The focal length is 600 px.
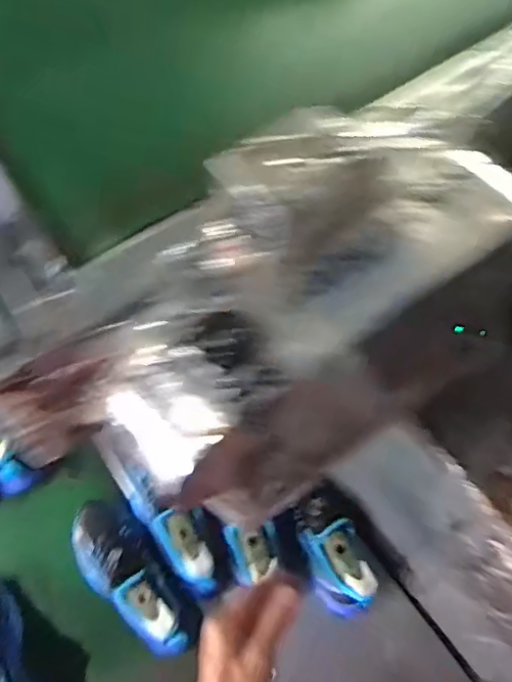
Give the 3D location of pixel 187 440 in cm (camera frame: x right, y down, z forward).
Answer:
(-3.3, 4.7, 28.9)

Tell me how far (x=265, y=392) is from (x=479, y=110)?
0.726 feet

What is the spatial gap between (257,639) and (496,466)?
0.239 m

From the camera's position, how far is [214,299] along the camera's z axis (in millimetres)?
302

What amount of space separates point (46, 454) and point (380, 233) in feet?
2.454

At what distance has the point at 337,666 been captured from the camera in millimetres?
779

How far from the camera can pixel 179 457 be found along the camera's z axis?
290 mm

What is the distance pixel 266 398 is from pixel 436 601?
575 mm

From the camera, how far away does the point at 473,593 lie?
59.0 centimetres

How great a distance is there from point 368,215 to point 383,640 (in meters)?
0.666

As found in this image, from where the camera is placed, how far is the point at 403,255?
0.307 metres

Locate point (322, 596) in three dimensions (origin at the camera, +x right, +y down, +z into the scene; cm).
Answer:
(8.8, 33.7, 79.6)

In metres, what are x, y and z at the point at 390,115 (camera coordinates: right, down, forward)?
(0.082, -0.137, 0.358)

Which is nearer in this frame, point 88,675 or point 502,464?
point 502,464

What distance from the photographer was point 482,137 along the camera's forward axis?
13.71 inches

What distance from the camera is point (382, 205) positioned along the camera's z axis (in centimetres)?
32.3

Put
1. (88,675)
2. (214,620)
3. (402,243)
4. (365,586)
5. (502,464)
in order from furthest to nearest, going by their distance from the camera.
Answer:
1. (88,675)
2. (365,586)
3. (214,620)
4. (502,464)
5. (402,243)

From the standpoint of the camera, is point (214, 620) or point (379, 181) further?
point (214, 620)

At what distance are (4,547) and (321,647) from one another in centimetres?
48.9

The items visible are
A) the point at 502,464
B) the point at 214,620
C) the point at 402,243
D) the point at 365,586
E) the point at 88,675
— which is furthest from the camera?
the point at 88,675

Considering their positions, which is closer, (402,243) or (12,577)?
(402,243)

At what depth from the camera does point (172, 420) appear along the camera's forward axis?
29.4cm

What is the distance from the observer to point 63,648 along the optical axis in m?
0.823
